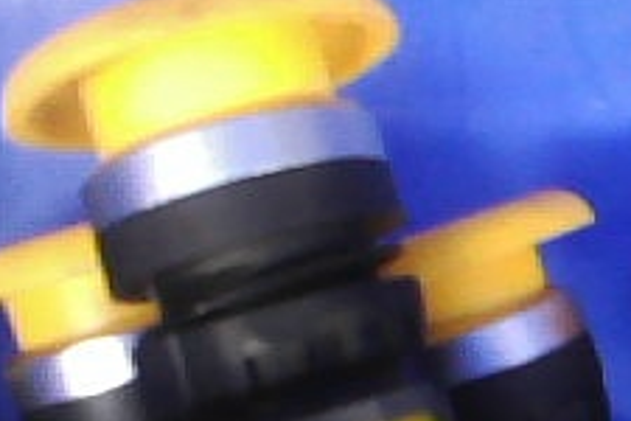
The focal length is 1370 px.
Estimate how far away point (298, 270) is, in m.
0.125
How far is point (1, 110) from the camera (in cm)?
18.0
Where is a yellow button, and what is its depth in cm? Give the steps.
Position in the image: (186, 57)
Opposite edges: (4, 108), (387, 8)
Size in pixels = √((387 - 4)² + (108 - 8)²) = 396 px
True size ≈ 3.7 cm
Depth = focal length × true size / size in pixels = 1370 × 3.7 / 396 = 12.8 cm
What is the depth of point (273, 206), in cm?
12.3
